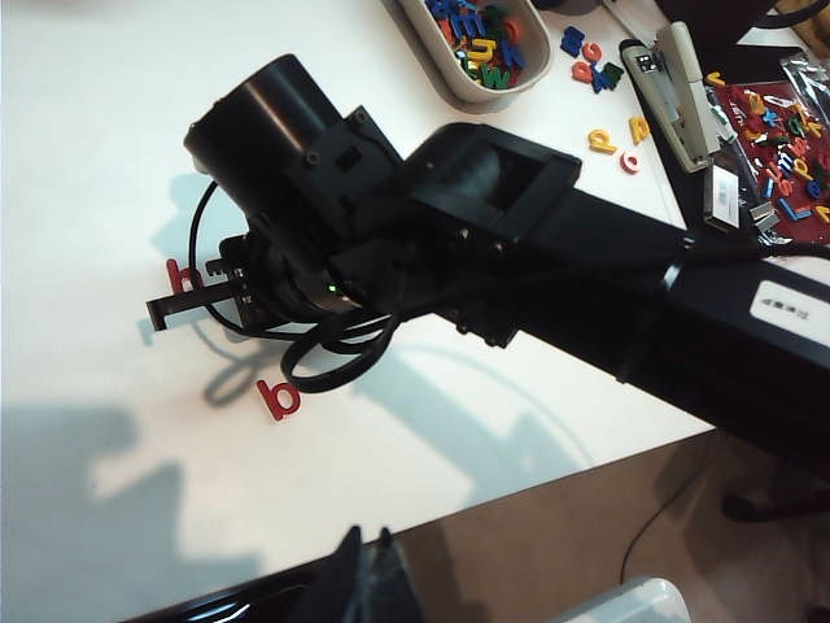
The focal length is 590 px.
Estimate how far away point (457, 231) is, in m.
0.203
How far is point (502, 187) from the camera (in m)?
0.218
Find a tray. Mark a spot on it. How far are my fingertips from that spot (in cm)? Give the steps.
Where the fingertips would meet: pixel (368, 549), depth: about 9.5 cm
Tray: pixel (458, 66), depth: about 52.1 cm
Ahead = object depth - fingertip depth = 52.1 - 9.5 = 42.6 cm
Right of the fingertips: about 3.8 cm
Down from the fingertips: about -25.5 cm
Distance = sqrt(ahead^2 + right^2 + down^2) = sqrt(42.6^2 + 3.8^2 + (-25.5)^2) = 49.8 cm
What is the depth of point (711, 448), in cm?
160.0
